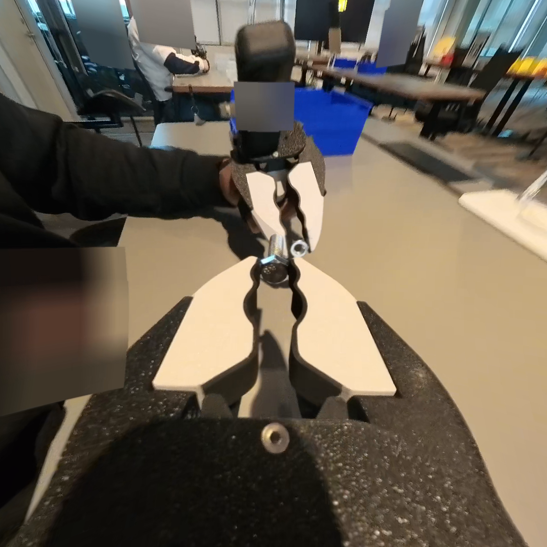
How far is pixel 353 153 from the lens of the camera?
0.578 m

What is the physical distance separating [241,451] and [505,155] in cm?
448.6

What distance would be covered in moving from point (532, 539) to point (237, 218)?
0.391 metres

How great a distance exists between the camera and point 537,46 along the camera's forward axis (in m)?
4.479

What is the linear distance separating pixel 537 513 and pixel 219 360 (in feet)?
0.760

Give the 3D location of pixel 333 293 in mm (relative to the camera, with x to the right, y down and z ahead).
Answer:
(24, 8, 96)

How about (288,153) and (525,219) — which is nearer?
(288,153)

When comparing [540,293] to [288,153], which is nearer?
[288,153]

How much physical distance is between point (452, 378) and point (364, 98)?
367.1cm

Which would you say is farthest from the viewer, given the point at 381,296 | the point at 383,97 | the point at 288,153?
the point at 383,97

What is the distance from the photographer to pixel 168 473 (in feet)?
0.142

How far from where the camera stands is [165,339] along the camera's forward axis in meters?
0.074

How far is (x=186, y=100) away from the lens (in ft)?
5.462

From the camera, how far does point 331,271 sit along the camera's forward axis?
0.289 metres

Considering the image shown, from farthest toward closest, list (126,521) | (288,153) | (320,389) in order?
(288,153) > (320,389) > (126,521)

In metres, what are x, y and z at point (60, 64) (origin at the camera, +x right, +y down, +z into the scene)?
(-2.574, -2.524, 2.842)

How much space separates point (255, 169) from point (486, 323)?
0.940ft

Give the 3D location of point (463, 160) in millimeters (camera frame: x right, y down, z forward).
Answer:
(471, -282, 582)

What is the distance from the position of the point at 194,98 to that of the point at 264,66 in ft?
6.029

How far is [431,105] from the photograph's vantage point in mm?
2168

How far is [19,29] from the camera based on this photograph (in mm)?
2489

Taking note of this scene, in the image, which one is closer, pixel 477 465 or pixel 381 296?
pixel 477 465

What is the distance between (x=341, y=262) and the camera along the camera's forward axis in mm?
302
